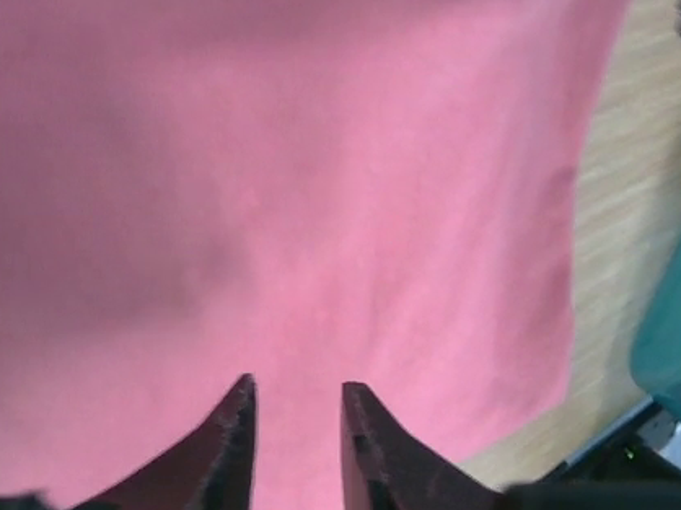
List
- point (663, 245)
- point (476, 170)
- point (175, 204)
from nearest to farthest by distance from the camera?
1. point (175, 204)
2. point (476, 170)
3. point (663, 245)

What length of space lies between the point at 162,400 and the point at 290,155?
7.6 centimetres

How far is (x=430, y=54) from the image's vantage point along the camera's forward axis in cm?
18.2

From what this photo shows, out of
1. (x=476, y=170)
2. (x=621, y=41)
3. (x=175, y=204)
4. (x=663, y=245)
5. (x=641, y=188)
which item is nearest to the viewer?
(x=175, y=204)

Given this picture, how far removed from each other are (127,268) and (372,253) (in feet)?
0.263

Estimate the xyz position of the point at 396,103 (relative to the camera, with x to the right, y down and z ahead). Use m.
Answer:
(0.015, -0.041, 0.181)

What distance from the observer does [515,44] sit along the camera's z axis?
20.7 cm

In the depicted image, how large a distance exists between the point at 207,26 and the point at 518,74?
11.4 centimetres

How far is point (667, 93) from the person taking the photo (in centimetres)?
32.6

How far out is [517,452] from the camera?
1.323 feet

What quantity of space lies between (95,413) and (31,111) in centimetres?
7.9

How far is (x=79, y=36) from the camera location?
131 millimetres

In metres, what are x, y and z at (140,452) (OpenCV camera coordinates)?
(-0.058, 0.057, 0.179)

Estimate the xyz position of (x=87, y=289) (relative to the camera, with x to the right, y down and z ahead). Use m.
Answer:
(-0.059, 0.008, 0.146)

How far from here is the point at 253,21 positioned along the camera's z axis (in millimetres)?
150

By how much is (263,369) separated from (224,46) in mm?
93

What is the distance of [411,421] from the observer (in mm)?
257

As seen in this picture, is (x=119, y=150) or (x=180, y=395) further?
(x=180, y=395)

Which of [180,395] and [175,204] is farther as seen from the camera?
[180,395]

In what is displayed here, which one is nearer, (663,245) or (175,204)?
(175,204)

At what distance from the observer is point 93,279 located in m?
0.146

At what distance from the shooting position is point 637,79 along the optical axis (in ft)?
0.998

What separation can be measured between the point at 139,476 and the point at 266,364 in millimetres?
107
